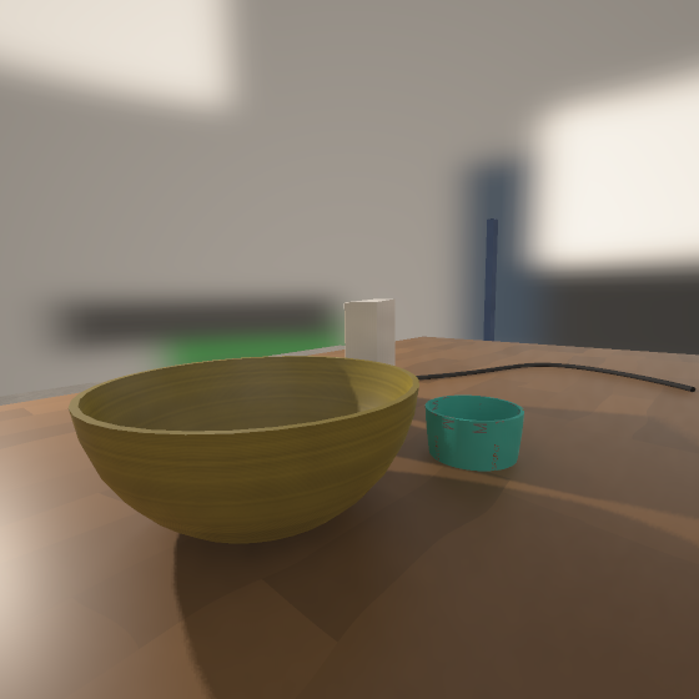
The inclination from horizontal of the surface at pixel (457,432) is 86°.
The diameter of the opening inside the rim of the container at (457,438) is 56 mm.
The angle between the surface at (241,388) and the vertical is 19°.
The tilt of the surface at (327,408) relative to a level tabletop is 61°.
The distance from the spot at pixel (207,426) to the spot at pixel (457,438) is 149 mm.
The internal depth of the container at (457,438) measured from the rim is 25 mm.
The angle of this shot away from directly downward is 82°.
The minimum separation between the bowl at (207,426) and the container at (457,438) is 35 mm.
